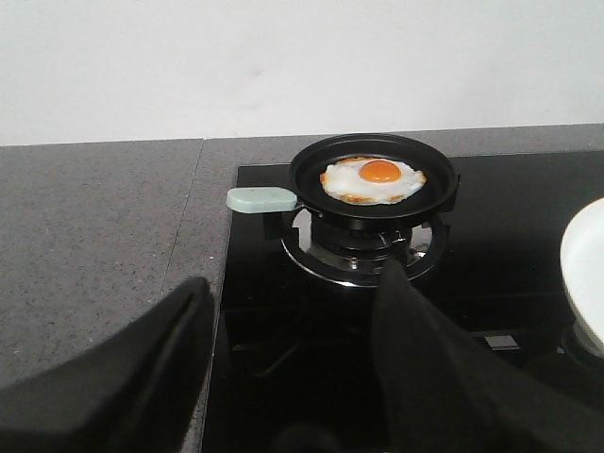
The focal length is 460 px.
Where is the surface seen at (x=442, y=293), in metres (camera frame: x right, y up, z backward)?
(0.132, -0.084, -0.440)

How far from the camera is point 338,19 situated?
64.9cm

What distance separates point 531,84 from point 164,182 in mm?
571

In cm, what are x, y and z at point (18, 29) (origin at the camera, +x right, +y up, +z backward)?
(-38.6, 23.9, -63.3)

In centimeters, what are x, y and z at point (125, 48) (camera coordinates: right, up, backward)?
(-24.9, 22.1, -65.6)

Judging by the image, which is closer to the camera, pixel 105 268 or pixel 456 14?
pixel 105 268

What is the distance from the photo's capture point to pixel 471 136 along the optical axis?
2.407 feet

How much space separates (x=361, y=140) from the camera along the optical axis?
1.734 feet

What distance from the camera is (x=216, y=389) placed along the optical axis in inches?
14.28

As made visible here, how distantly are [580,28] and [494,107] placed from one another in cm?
15.5

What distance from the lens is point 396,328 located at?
0.109 metres

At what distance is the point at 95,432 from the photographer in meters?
0.064

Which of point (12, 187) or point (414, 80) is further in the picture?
point (414, 80)

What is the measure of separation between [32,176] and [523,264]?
2.090 ft

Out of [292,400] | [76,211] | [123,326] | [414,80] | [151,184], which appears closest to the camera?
[292,400]

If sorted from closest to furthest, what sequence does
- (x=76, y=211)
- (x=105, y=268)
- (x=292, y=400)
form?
(x=292, y=400)
(x=105, y=268)
(x=76, y=211)

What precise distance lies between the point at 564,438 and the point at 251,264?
17.01 inches

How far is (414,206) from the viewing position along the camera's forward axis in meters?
0.439

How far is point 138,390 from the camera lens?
3.01 inches

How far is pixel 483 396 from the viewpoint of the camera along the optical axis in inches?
2.87

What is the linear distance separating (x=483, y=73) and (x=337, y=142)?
0.324 meters

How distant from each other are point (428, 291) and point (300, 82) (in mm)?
390
